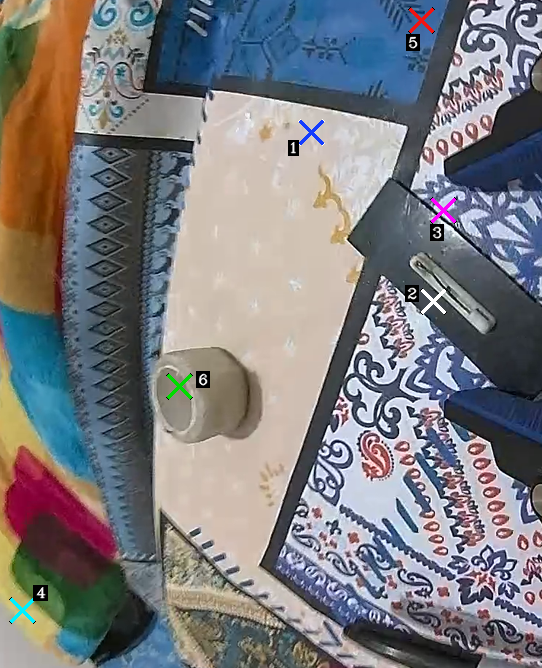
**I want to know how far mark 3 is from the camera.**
4.5 inches

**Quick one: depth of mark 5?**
4.3 inches

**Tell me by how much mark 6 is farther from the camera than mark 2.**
2.1 inches

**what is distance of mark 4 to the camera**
17.9 inches

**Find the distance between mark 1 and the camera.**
5.5 inches

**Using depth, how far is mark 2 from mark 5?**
3.5 inches

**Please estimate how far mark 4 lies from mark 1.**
25.6 inches

